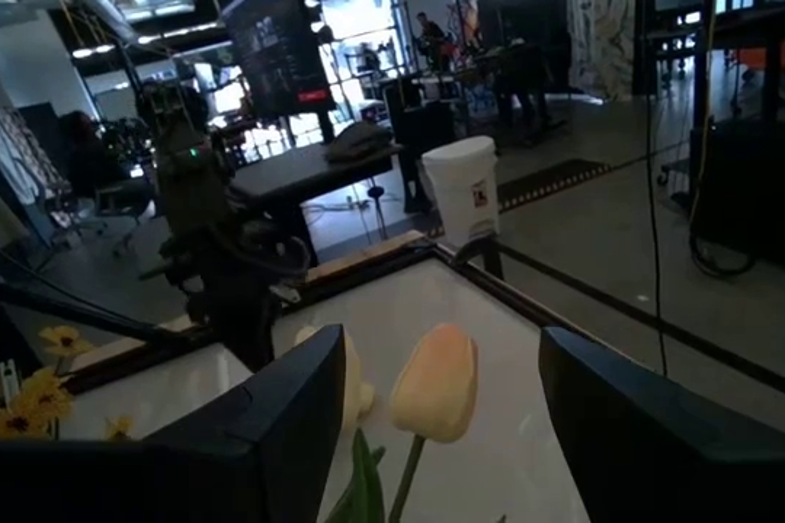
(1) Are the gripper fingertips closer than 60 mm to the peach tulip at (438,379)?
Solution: no
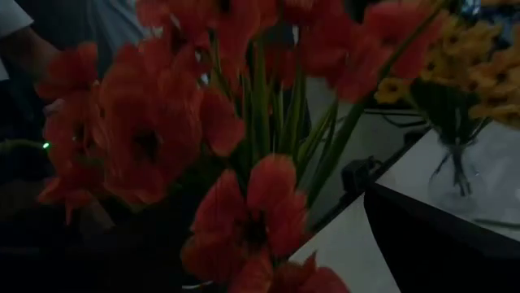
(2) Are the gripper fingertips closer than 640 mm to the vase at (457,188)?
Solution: yes
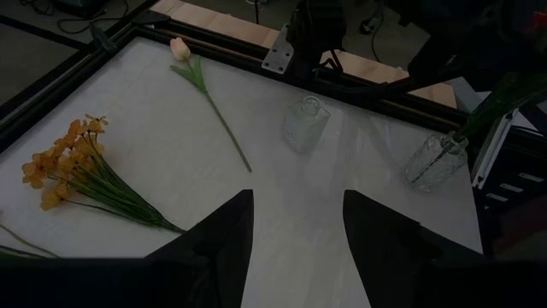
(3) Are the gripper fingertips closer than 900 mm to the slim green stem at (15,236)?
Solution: yes
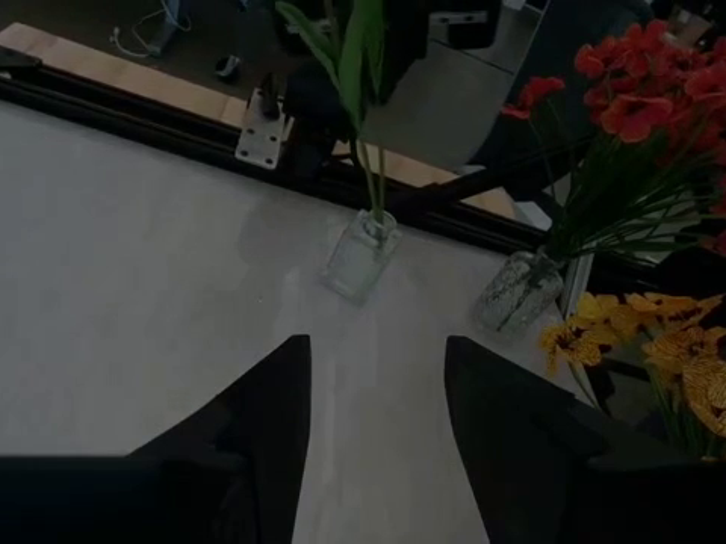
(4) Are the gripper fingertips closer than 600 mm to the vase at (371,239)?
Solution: yes
